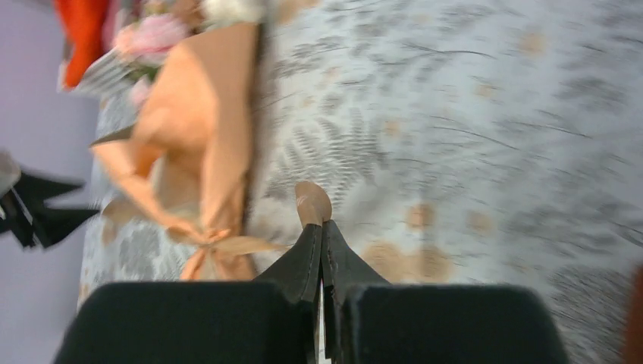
Looking at this photo, what's the depth of pixel (583, 20)?
A. 12 cm
B. 21 cm
Answer: B
Checking: how far is pixel (36, 182) from pixel (569, 186)?
A. 14 cm
B. 61 cm
C. 6 cm
D. 29 cm
Answer: B
pixel (265, 248) further from lens than pixel (569, 186)
A. No
B. Yes
Answer: B
What's the length of the vector from pixel (583, 20) to pixel (444, 252)?
A. 11 cm
B. 18 cm
C. 7 cm
D. 4 cm
Answer: B
i need the depth for pixel (187, 164)
A. 36 cm
B. 22 cm
Answer: A
